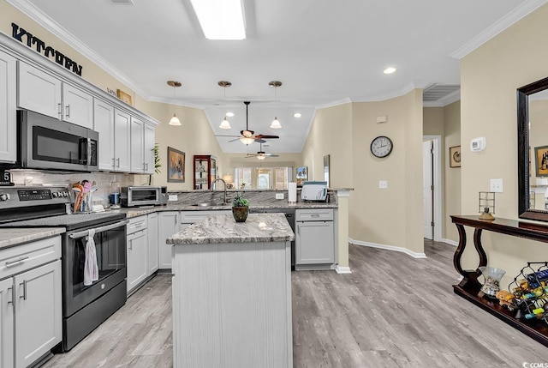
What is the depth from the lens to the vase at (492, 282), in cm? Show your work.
Opposite edges: (492, 267), (492, 298)
True size across the view ≈ 29.2 cm
Apparent size = 298 − 267 = 31 px
Focal length ≈ 260 px
Depth = focal length × true size / apparent size = 260 × 29.2 / 31 = 244.9 cm
